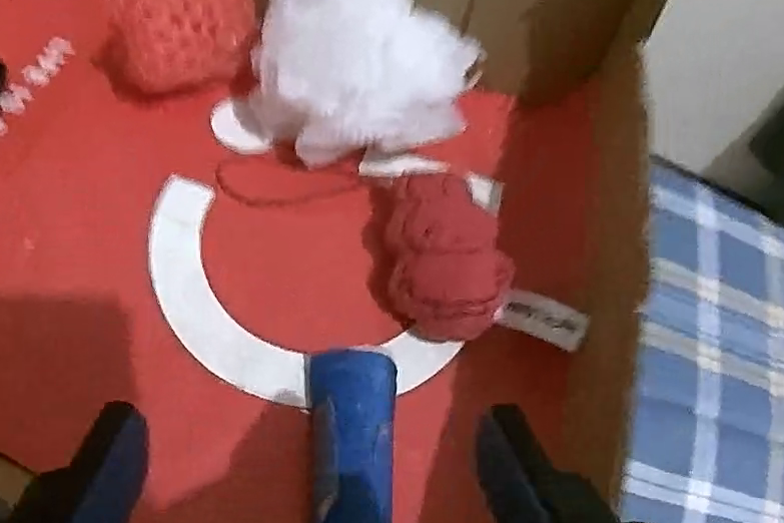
- How far should the jaws open to grab the white tissue near (353, 70)?
- 9.1 centimeters.
- Distance of the red knitted toy near (187, 30) from the lens?
- 24.9 centimeters.
- From where this photo was taken, how far away is the blue roll near (348, 383)?
- 20.0 centimeters.
